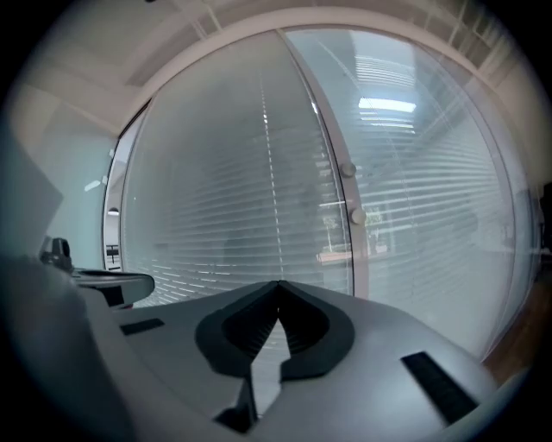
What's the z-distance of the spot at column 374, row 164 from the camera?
approximately 26.5 cm
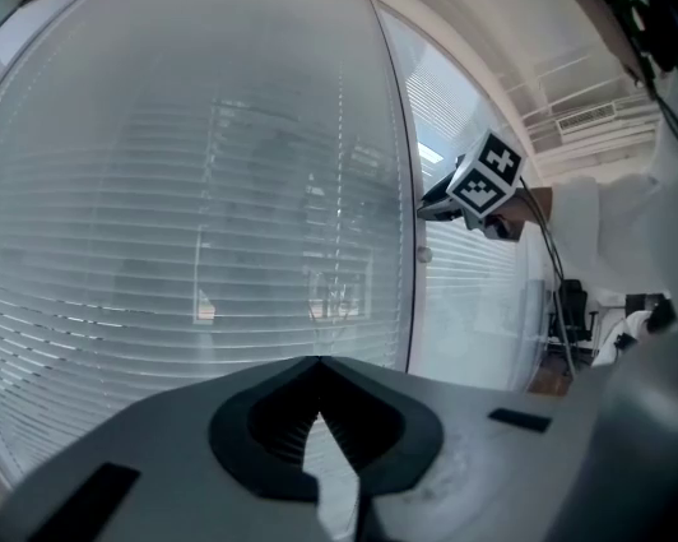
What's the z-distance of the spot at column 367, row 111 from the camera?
approximately 35.4 cm
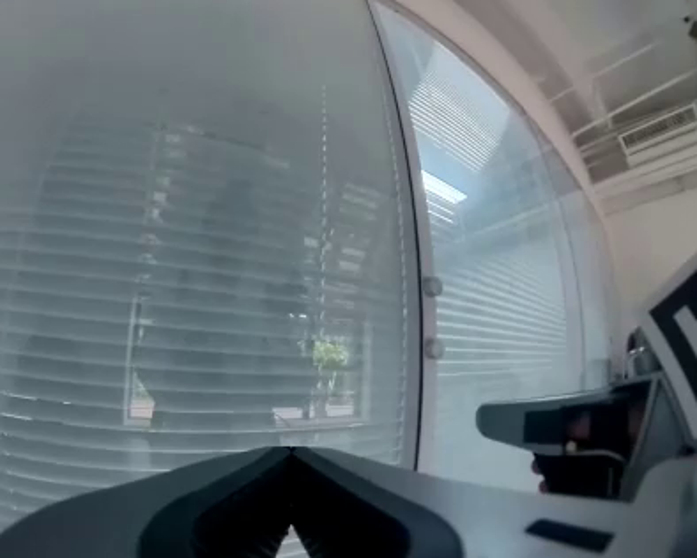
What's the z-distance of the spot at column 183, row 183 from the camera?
approximately 28.8 cm
